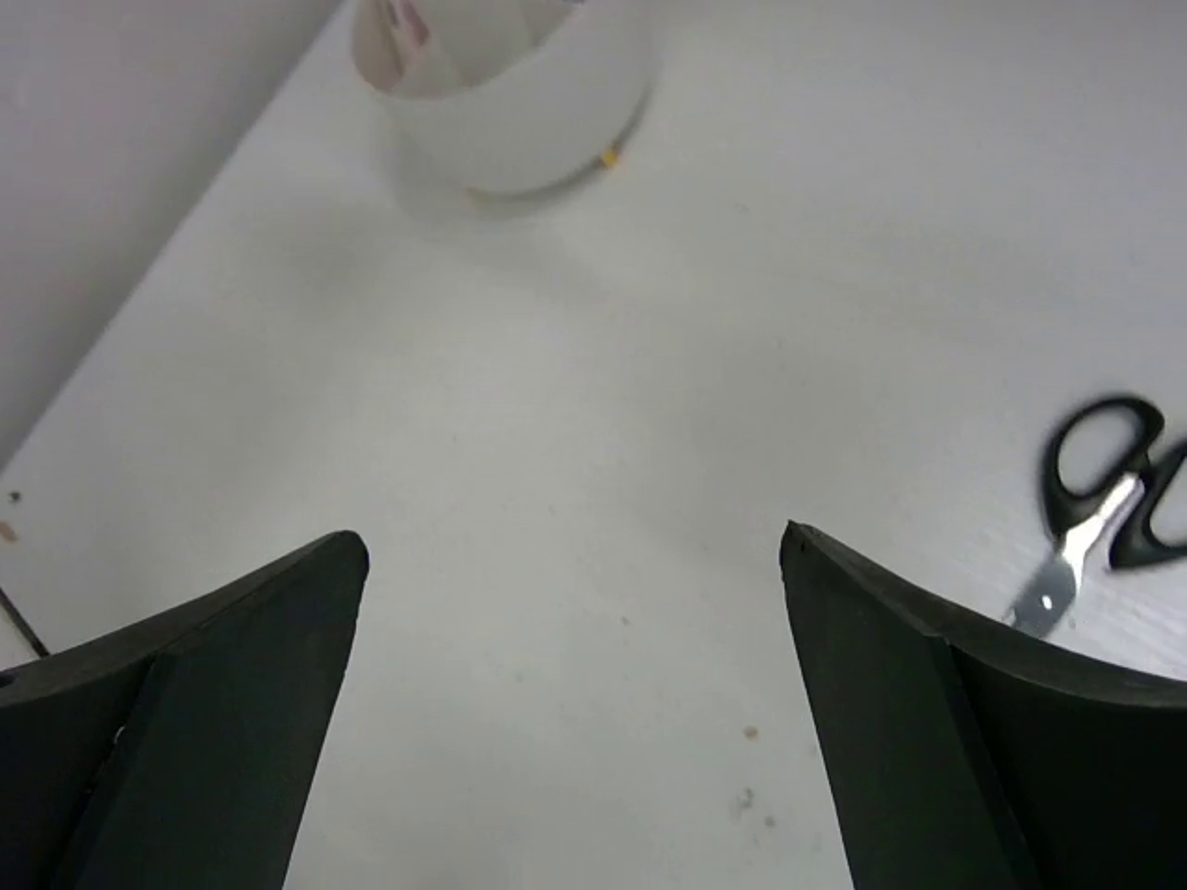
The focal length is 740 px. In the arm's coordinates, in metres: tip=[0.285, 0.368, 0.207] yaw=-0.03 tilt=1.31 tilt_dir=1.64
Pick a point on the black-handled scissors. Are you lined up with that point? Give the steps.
Black-handled scissors: pixel (1110, 497)
Where the gripper would land if it went straight down: (738, 661)
Offset right in the image ≈ 0.145 m
Offset up in the image ≈ 0.049 m
Image right, in the arm's axes = (cos(yaw), sin(yaw)) = (cos(-0.03), sin(-0.03)) = (1.000, -0.030)
Image up, in the arm's axes = (-sin(yaw), cos(yaw)) = (0.030, 1.000)
Move = offset right × image right + offset up × image up = 0.145 × (1.000, -0.030) + 0.049 × (0.030, 1.000) = (0.146, 0.045) m
Target = tip + move = (0.285, 0.368) + (0.146, 0.045) = (0.431, 0.413) m
Length of the move = √(0.146² + 0.045²) = 0.153 m
Lined up (within 0.02 m)? 0.153 ≥ 0.02, so no
